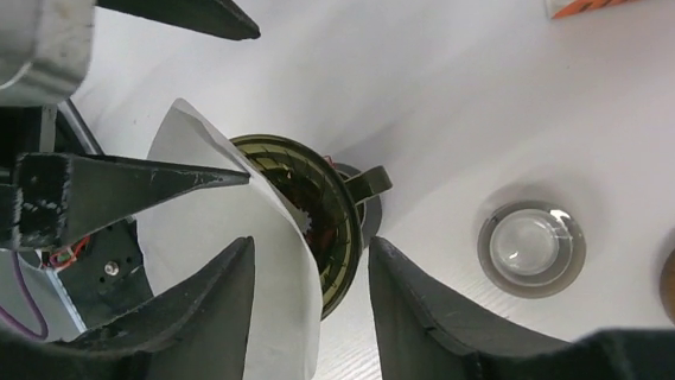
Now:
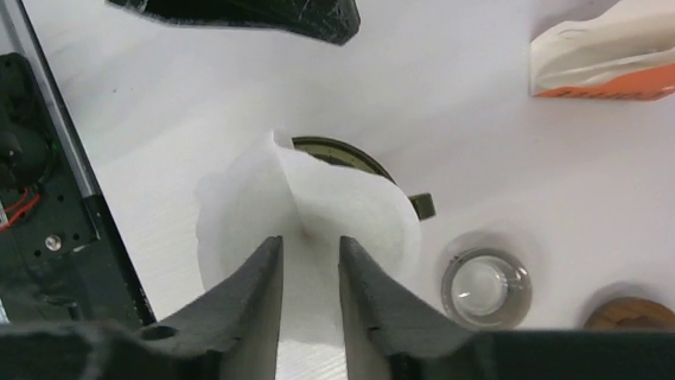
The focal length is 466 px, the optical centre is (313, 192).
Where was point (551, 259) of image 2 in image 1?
[608, 199]
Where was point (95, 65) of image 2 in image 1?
[114, 102]
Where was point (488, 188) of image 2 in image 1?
[516, 134]
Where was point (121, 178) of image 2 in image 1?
hidden
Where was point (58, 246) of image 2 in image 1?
[116, 270]
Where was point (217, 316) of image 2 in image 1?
on the gripper
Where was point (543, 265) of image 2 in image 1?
[600, 208]
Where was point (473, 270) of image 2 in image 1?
[517, 226]
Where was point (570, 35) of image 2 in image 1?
out of view
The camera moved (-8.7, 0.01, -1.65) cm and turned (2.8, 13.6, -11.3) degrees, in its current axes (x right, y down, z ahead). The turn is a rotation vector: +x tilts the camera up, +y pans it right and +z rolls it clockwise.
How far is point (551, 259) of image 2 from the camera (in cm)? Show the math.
In image 1: (608, 199)
Lens distortion: small
Corrected for the turn = (608, 199) rotated by (-2.8, -13.6, 11.3) degrees = (464, 261)
Parallax in x = 464 - 551 = -87 px
Pixels from centre = 464 - 313 = 151 px
Depth = (focal length · move right - pixels from centre · move ahead) / parallax = (466 · (-8.7) - 151 · (-1.65)) / (-87) = (-4054.2 - (-249.15)) / (-87) = -3805.05 / (-87) = 43.7 cm
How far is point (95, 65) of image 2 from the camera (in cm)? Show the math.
In image 1: (114, 102)
Lens distortion: small
Corrected for the turn = (114, 102) rotated by (-2.8, -13.6, 11.3) degrees = (-7, 61)
Parallax in x = -7 - 95 = -102 px
Pixels from centre = -7 - 313 = -320 px
Depth = (focal length · move right - pixels from centre · move ahead) / parallax = (466 · (-8.7) - (-320) · (-1.65)) / (-102) = (-4054.2 - 528) / (-102) = -4582.2 / (-102) = 44.9 cm
